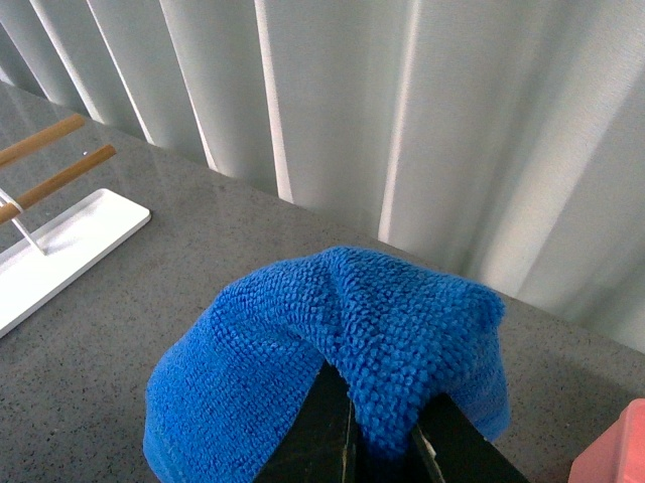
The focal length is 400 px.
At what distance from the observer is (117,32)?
0.534 meters

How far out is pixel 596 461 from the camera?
11.05 inches

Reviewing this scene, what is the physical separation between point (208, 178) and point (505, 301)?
446mm

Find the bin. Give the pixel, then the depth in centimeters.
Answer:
(614, 452), 25.5 centimeters

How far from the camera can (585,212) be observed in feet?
1.137

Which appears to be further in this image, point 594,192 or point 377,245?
point 377,245

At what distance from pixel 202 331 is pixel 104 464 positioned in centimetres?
31.2

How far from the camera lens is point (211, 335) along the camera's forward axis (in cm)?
11.5

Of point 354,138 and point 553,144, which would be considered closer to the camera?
point 553,144

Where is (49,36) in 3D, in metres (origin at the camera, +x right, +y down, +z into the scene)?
(-0.429, -0.332, 0.627)

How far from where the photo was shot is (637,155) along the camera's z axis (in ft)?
0.976

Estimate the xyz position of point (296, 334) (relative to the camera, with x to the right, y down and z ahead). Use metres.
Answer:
(-0.006, 0.021, 0.096)

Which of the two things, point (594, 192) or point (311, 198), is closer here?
point (594, 192)

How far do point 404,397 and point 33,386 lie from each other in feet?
1.476

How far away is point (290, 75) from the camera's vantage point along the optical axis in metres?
0.429

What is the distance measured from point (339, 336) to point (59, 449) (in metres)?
0.391

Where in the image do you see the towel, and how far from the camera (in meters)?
(343, 341), 0.080 meters

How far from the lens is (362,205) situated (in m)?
0.545

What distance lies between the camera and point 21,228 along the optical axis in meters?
0.462
